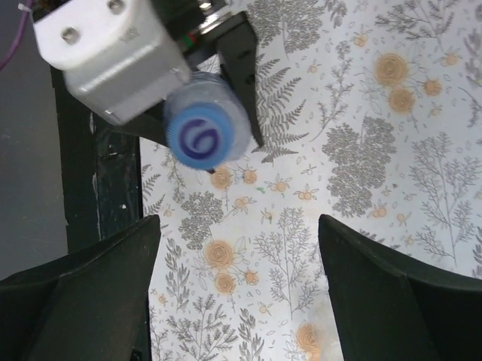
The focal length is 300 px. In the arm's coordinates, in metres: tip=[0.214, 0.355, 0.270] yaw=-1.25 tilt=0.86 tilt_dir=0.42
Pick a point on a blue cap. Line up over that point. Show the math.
Blue cap: pixel (199, 131)
Going straight down, the gripper lands at: (263, 194)
Gap right in the picture ≈ -0.016 m
Gap up in the picture ≈ 0.044 m
Picture right, in the arm's axes = (cos(yaw), sin(yaw)) = (cos(-1.25), sin(-1.25)) = (0.315, -0.949)
Picture up, in the arm's axes = (-sin(yaw), cos(yaw)) = (0.949, 0.315)
Move = gap right × picture right + gap up × picture up = -0.016 × (0.315, -0.949) + 0.044 × (0.949, 0.315) = (0.037, 0.029) m
New position = tip + move = (0.214, 0.355) + (0.037, 0.029) = (0.251, 0.384) m
Distance to move = √(0.037² + 0.029²) = 0.047 m
Lined up already (within 0.02 m)? 0.047 ≥ 0.02, so no
